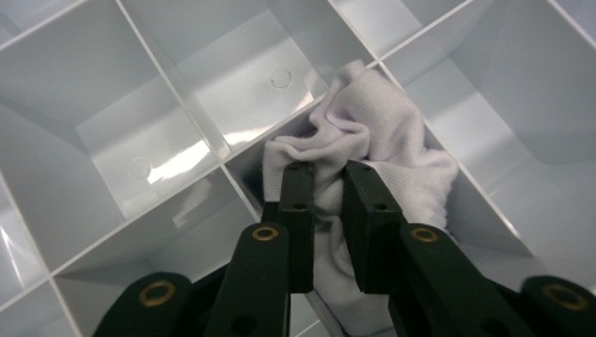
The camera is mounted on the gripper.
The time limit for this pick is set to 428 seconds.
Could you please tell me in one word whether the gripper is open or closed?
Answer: Open
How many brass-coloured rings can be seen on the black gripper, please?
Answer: There are four brass-coloured rings visible on the gripper.
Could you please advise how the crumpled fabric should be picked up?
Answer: Pinch a raised fold gently and lift it straight up so it clears the compartment walls.
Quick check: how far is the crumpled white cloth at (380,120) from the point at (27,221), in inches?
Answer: 7 inches.
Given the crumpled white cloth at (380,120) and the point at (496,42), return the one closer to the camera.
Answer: The crumpled white cloth at (380,120).
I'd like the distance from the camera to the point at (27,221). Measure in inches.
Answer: 6 inches.
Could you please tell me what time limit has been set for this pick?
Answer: 428 seconds
